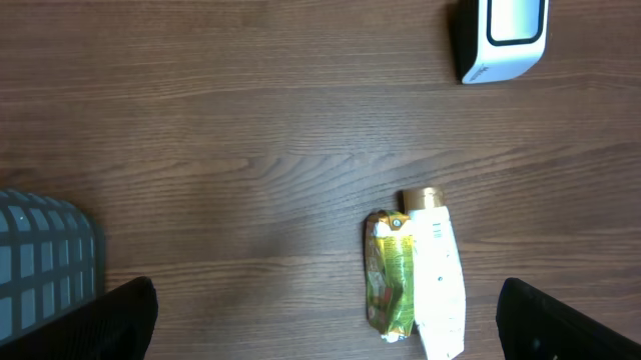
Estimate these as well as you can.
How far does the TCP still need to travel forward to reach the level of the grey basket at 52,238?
0.160 meters
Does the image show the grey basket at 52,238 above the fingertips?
yes
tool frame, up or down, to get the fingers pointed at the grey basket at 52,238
down
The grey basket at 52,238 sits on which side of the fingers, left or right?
left
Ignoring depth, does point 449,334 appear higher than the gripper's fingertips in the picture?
no
